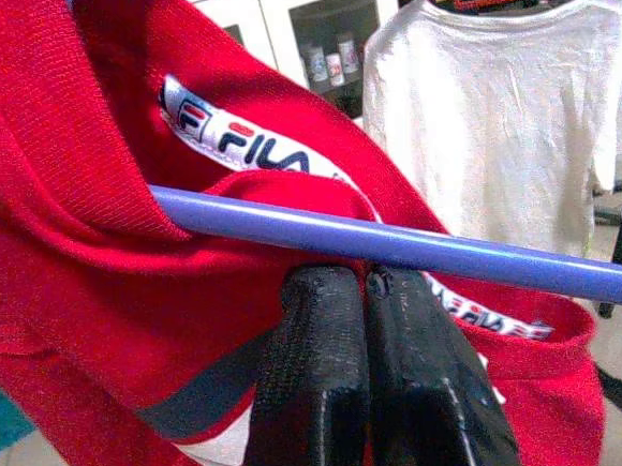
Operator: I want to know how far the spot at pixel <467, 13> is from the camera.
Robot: about 59.4 centimeters
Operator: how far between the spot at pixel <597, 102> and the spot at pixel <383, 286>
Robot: about 64.0 centimeters
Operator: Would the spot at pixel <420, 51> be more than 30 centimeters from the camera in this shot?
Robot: yep
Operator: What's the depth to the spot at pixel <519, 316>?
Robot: about 12.7 centimeters
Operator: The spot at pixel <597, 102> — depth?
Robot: about 56.8 centimeters
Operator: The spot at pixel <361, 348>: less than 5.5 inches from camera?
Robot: yep
